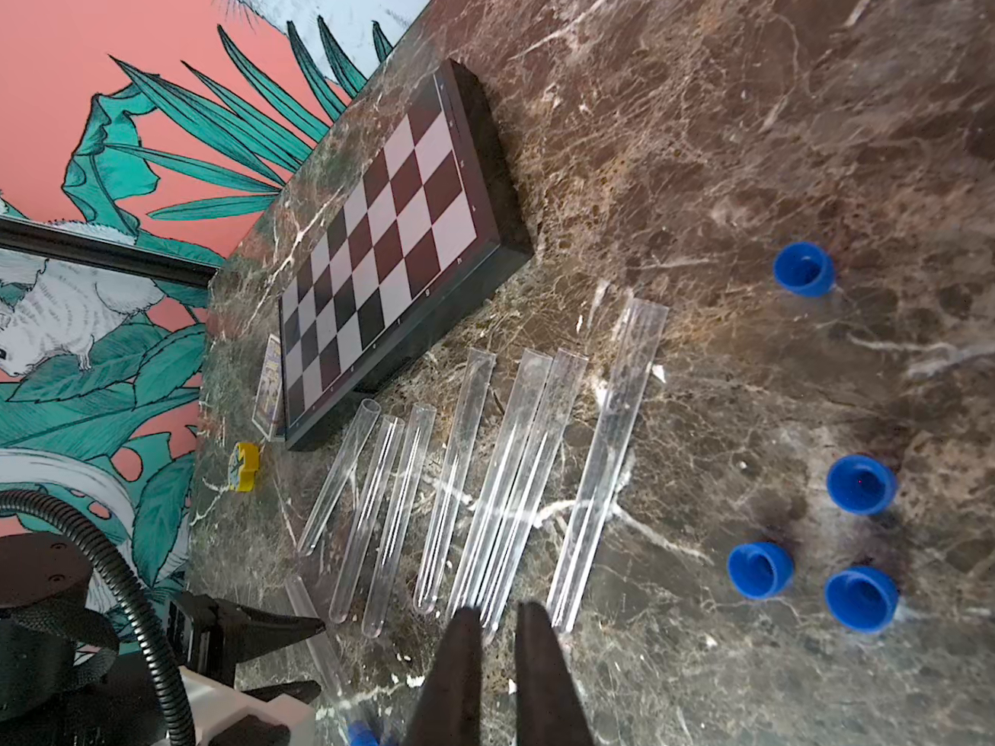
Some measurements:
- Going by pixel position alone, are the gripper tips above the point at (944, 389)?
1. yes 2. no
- 2. no
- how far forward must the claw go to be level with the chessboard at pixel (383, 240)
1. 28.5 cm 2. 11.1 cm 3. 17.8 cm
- 1. 28.5 cm
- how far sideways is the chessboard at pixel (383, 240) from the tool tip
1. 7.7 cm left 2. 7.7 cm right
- 1. 7.7 cm left
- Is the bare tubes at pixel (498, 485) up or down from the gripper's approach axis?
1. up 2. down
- 2. down
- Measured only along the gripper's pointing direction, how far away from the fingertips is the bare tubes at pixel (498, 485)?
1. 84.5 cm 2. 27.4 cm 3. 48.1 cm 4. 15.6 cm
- 4. 15.6 cm
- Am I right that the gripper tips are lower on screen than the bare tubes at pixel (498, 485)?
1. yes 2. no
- 1. yes
